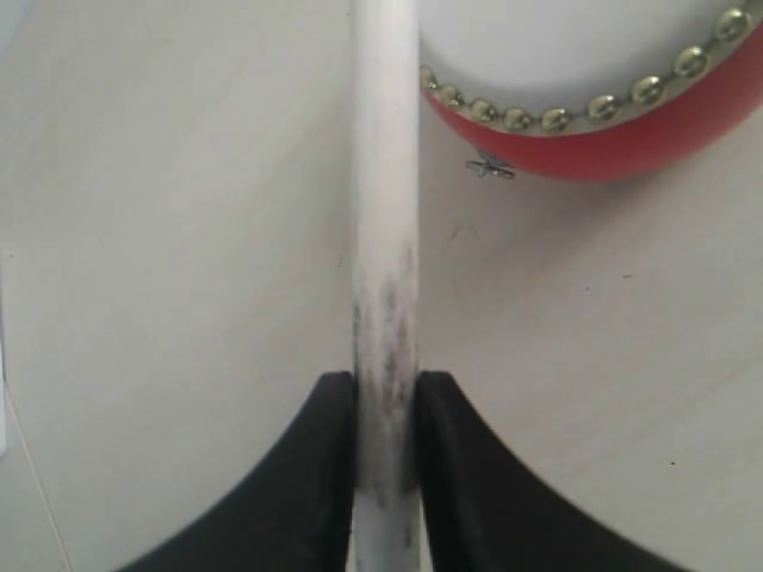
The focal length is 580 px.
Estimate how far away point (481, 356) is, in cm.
28.6
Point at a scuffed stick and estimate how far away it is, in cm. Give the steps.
Location: (384, 179)
Opposite edges: (352, 286), (419, 286)
Size in the image = 419 - 352 = 67 px
True size: about 1.2 cm
Distance from the camera = focal length * true size / size in the image = 580 * 1.2 / 67 = 10.4 cm
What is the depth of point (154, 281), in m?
0.412
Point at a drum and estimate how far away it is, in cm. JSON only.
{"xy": [596, 148], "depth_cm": 18.1}
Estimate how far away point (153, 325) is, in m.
0.412
